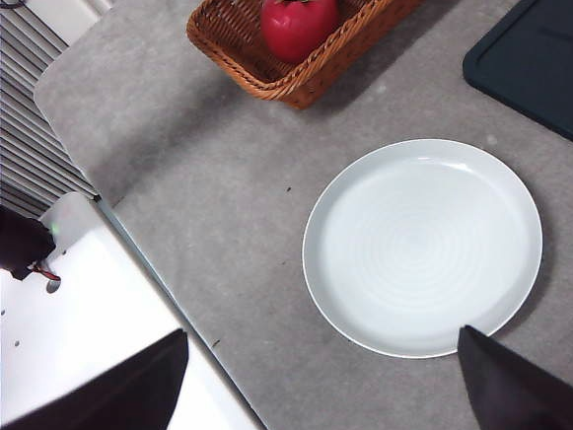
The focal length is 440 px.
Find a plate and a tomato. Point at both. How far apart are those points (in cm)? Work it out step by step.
Plate: at (421, 243), depth: about 36.4 cm
Tomato: at (294, 24), depth: about 44.5 cm
Gap across the image: about 24.3 cm
Depth gap = 44.5 - 36.4 = 8.1 cm
Total distance = sqrt(gap across the image^2 + depth gap^2) = sqrt(24.3^2 + 8.1^2) = 25.6 cm
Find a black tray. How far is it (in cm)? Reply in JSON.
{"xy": [555, 58], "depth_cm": 38.8}
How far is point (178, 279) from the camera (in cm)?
43.9
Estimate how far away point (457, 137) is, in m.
0.395
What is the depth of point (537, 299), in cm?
32.0
